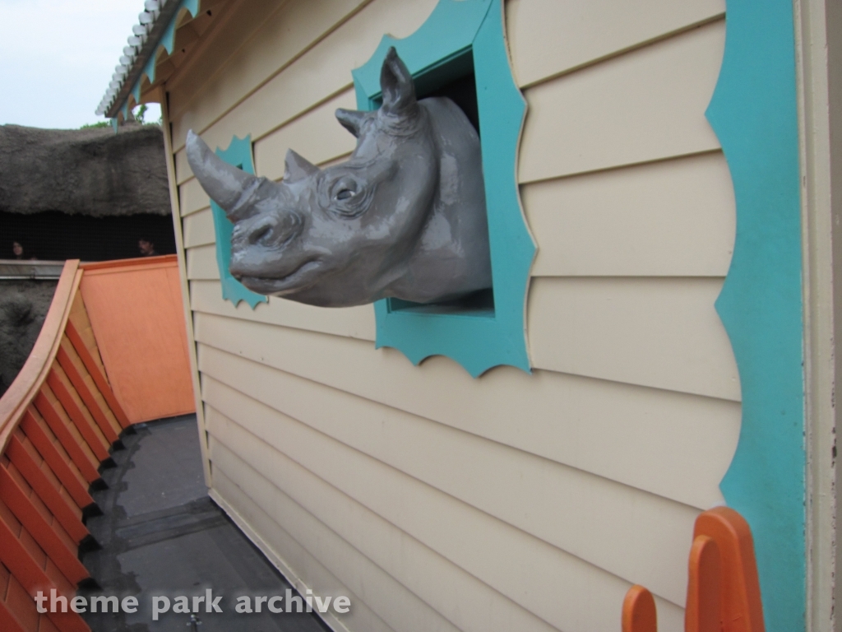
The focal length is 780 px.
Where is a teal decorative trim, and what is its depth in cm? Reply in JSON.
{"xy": [225, 226], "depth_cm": 395.1}
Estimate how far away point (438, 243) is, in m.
1.982
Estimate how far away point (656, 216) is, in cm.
160.2
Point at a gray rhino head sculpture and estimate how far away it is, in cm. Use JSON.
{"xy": [363, 207], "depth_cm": 179.4}
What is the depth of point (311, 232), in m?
1.744
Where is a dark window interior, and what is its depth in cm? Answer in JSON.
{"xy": [465, 98], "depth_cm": 236.3}
